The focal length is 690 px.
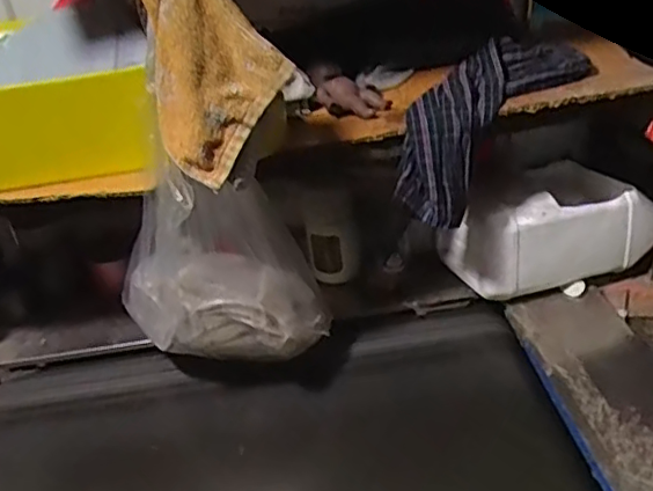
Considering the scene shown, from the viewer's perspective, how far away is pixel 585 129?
105.3 centimetres

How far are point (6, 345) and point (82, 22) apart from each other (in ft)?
1.566

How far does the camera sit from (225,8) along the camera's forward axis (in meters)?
0.623

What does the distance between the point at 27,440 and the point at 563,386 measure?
0.638m

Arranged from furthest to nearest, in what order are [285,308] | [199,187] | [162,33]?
[285,308] > [199,187] > [162,33]

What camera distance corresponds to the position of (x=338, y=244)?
100.2cm

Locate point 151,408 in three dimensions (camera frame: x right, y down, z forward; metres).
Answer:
(-0.220, 0.204, 0.862)

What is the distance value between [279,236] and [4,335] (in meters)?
0.505

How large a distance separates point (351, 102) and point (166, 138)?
0.876 ft

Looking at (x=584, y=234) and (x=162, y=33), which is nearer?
(x=162, y=33)

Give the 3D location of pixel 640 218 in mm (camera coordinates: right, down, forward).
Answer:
(419, -36, 914)

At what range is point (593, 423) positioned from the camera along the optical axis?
2.347 ft

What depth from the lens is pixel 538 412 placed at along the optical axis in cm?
73.3

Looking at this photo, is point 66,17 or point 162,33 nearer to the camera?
point 162,33

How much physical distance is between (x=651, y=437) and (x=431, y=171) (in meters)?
0.355

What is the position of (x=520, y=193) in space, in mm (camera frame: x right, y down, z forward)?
(265, -70, 939)

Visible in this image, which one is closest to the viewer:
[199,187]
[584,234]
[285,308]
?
[199,187]

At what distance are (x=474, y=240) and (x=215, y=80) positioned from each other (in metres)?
0.434

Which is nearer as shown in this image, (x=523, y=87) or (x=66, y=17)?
(x=523, y=87)

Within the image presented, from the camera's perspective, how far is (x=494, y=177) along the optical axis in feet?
3.199

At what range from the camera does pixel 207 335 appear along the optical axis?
784mm

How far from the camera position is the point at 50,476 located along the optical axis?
0.825m

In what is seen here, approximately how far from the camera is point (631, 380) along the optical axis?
0.763 metres
